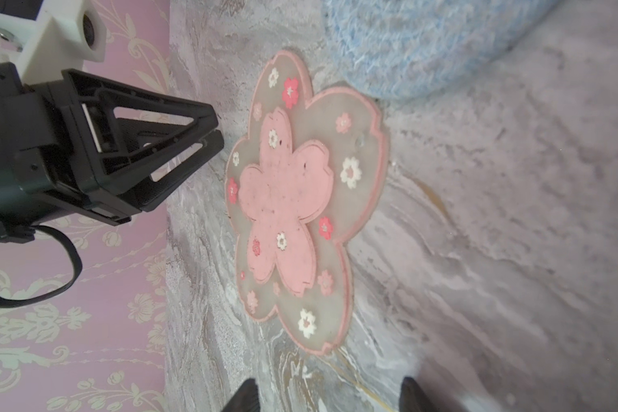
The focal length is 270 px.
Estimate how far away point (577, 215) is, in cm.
6.4
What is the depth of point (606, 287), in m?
0.060
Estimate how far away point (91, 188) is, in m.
0.153
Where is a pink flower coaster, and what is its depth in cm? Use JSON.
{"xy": [306, 166], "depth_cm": 14.1}
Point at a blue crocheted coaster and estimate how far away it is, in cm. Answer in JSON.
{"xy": [404, 46], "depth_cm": 9.1}
